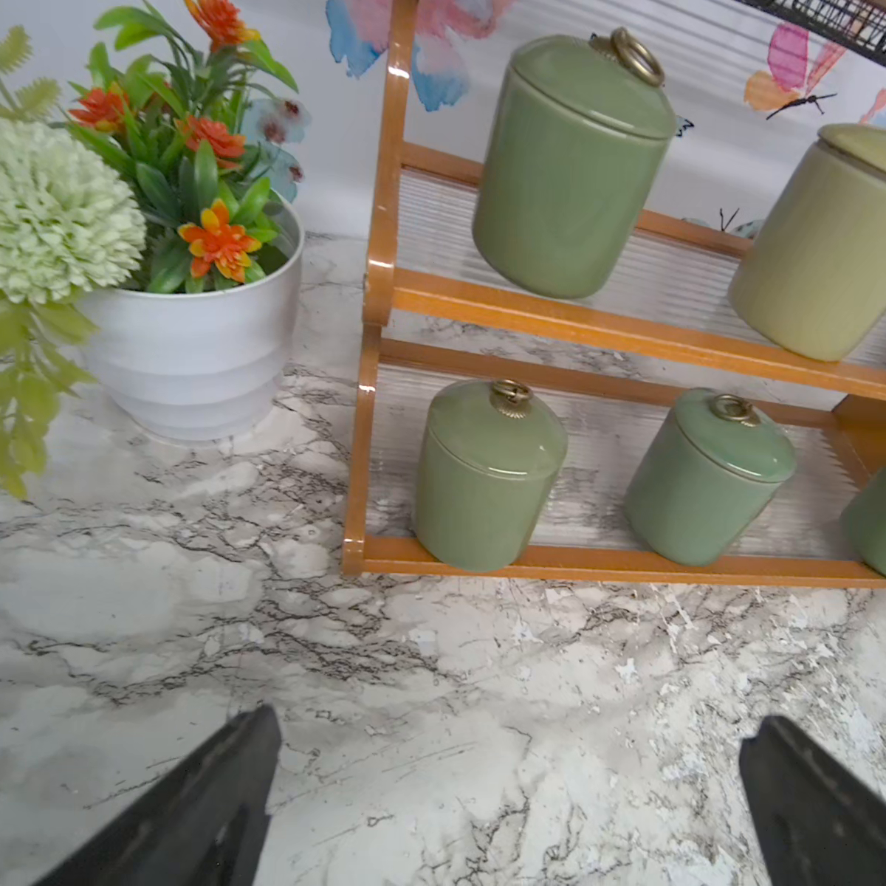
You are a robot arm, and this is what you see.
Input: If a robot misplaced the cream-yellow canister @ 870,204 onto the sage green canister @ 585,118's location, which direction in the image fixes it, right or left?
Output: right
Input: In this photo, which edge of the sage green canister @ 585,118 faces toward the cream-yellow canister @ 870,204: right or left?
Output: right
